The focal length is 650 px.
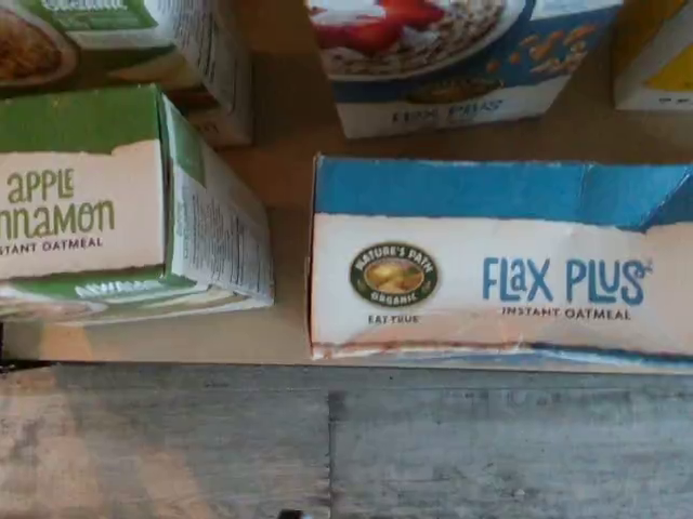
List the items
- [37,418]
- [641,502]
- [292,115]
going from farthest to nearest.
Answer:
[37,418]
[641,502]
[292,115]

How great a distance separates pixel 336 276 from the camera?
0.692ft

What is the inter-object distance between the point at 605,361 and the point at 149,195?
15.5 cm

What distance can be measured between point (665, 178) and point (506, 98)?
165 mm

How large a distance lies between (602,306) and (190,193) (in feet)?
0.481

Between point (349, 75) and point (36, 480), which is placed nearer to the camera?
point (349, 75)

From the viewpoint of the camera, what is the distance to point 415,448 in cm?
47.8

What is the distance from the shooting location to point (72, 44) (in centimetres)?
27.0

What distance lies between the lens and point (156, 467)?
490mm

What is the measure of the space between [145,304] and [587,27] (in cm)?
22.2

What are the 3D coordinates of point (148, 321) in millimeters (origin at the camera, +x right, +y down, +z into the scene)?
(-131, 32, 415)

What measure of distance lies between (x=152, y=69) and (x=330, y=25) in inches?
3.60

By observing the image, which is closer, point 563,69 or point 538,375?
point 563,69

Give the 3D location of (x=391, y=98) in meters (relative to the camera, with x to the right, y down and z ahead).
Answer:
(0.018, -0.089, 0.337)

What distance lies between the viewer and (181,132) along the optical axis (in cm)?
23.6

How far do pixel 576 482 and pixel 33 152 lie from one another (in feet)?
1.354

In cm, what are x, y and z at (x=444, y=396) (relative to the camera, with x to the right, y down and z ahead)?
(6.5, 9.2, 47.9)

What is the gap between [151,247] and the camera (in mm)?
212

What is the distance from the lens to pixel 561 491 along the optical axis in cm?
47.1

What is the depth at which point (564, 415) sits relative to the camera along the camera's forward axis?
0.474 m

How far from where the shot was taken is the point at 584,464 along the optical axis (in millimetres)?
471

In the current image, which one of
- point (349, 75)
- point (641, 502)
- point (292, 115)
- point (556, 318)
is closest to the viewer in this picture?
point (556, 318)

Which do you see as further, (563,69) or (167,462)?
(167,462)
